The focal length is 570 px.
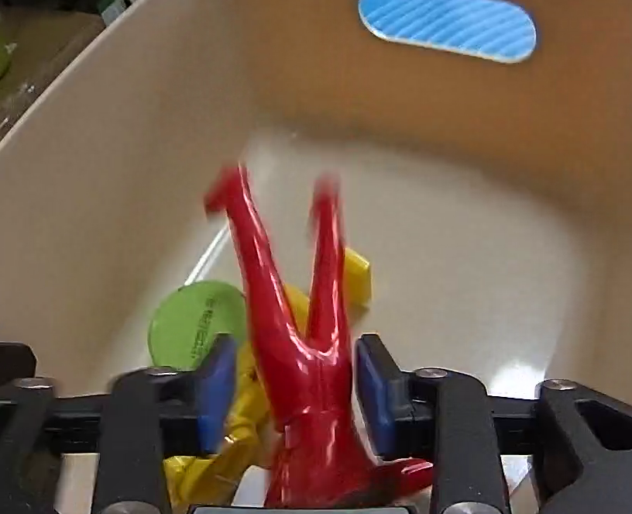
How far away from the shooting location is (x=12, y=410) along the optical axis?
0.081 metres

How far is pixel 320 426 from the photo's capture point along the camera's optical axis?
0.438 feet

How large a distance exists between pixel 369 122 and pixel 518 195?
0.278ft

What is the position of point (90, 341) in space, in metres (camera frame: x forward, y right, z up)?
(0.230, -0.094, -0.036)

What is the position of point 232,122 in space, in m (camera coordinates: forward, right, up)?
(0.277, -0.041, 0.066)

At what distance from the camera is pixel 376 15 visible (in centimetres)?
36.6

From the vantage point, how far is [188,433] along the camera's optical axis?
0.294 ft

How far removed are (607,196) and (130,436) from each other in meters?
0.226

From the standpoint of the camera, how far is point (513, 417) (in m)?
0.089

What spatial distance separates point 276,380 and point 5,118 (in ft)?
2.648

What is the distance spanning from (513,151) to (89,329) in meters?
0.208

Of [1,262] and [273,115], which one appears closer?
[1,262]

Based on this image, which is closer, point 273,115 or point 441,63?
point 441,63

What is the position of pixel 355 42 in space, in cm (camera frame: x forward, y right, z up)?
(26.1, 1.9, 10.1)

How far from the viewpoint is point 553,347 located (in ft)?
0.734

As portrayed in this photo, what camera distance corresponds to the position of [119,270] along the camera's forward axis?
0.776ft

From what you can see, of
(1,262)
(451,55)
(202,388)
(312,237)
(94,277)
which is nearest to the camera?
(202,388)

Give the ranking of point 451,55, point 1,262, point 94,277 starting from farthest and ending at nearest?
1. point 451,55
2. point 94,277
3. point 1,262

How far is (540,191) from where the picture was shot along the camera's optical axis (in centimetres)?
26.3

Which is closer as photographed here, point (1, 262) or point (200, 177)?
point (1, 262)

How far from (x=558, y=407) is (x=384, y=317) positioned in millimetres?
165

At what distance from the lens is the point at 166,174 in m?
0.248

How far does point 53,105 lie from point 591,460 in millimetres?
188
